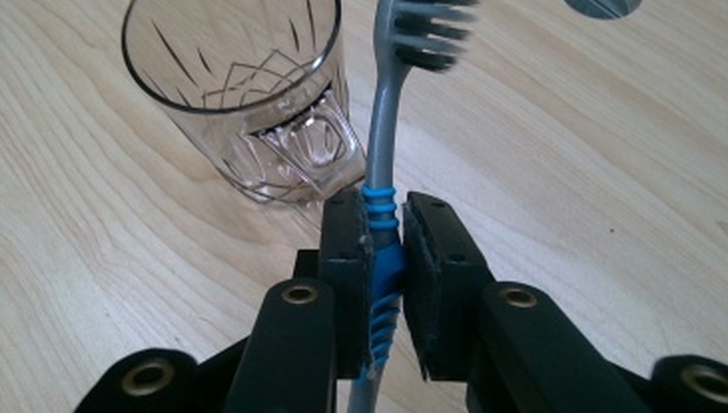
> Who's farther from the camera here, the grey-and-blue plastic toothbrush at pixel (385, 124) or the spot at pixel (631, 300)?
the spot at pixel (631, 300)
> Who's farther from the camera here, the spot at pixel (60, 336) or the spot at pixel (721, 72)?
the spot at pixel (721, 72)
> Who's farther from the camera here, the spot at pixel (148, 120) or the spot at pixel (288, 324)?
the spot at pixel (148, 120)
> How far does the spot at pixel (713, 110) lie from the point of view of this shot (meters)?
around 0.243 m
